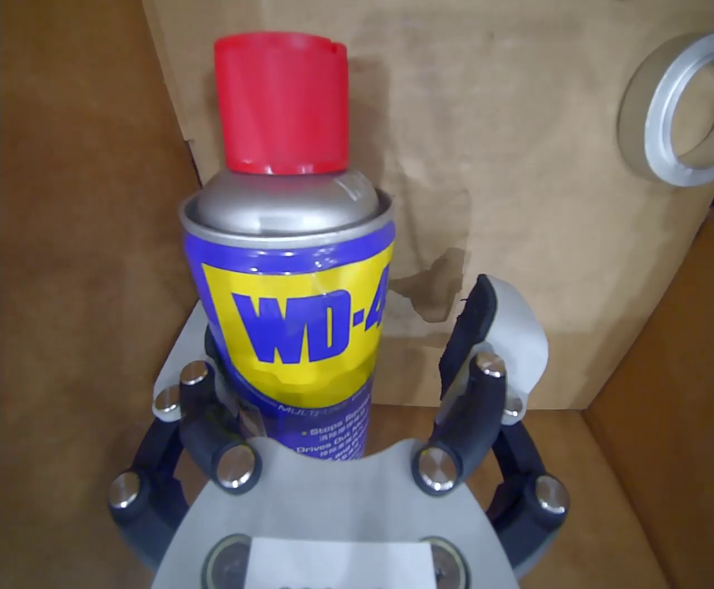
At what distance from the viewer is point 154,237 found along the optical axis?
0.299 feet

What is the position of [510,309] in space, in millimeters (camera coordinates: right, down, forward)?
(52, 8, 82)

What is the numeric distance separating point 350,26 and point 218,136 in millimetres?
60

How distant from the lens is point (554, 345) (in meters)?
0.143

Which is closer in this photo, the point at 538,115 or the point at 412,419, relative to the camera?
the point at 538,115

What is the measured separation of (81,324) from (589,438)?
267mm

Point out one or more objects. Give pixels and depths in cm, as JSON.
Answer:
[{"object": "red-capped spray can", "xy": [290, 269], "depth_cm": 5.7}]

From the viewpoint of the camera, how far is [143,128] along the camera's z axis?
0.084 meters

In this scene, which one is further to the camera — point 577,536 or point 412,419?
point 412,419

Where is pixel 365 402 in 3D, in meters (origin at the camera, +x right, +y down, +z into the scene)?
(0.007, 0.044, 0.096)

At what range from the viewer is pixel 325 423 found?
0.277 feet

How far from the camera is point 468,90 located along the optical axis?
0.083m

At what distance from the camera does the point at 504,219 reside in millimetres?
106

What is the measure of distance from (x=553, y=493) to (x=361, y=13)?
0.468 feet

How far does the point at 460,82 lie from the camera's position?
0.082 m

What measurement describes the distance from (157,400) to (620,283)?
7.72 inches

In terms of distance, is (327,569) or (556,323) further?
(556,323)

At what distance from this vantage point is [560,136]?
87mm
